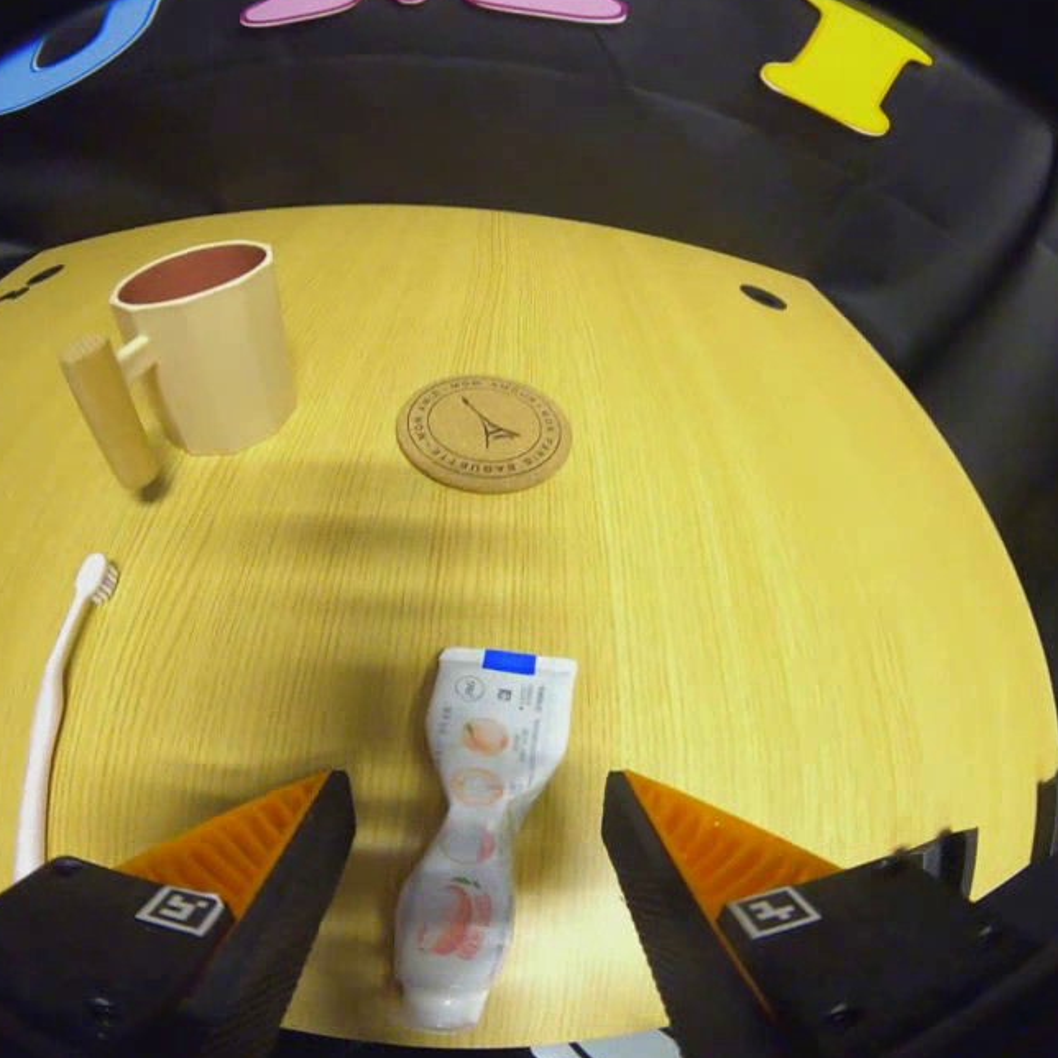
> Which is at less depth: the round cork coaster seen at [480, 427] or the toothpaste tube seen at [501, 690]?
toothpaste tube
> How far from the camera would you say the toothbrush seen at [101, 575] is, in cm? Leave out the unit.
18.2
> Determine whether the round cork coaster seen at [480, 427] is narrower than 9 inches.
Yep
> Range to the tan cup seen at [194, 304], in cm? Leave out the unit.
16.4
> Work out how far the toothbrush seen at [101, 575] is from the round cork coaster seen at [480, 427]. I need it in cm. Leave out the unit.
20.2
